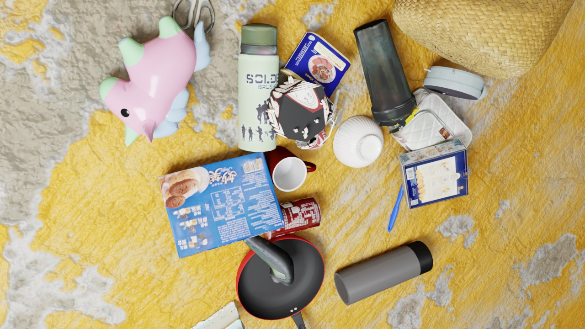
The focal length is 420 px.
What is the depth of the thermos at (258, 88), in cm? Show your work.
Opposite edges: (258, 23), (258, 152)
Actual span parallel to the image plane ≈ 24.4 cm
Span in the image = 152 - 23 = 129 px
Distance from the camera = focal length · actual span / span in the image = 420 · 24.4 / 129 = 79.4 cm
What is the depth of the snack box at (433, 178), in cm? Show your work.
Opposite edges: (402, 181), (467, 165)
Actual span parallel to the image plane ≈ 15.6 cm
Span in the image = √((467 - 402)² + (181 - 165)²) = 67 px
Distance from the camera = focal length · actual span / span in the image = 420 · 15.6 / 67 = 97.8 cm
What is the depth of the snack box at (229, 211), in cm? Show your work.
Opposite edges: (168, 218), (274, 187)
Actual span parallel to the image plane ≈ 21.1 cm
Span in the image = √((274 - 168)² + (218 - 187)²) = 110 px
Distance from the camera = focal length · actual span / span in the image = 420 · 21.1 / 110 = 80.6 cm
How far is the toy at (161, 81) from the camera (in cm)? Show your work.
Opposite edges: (180, 27), (126, 146)
Actual span parallel to the image plane ≈ 22.3 cm
Span in the image = √((180 - 126)² + (146 - 27)²) = 131 px
Distance from the camera = focal length · actual span / span in the image = 420 · 22.3 / 131 = 71.5 cm
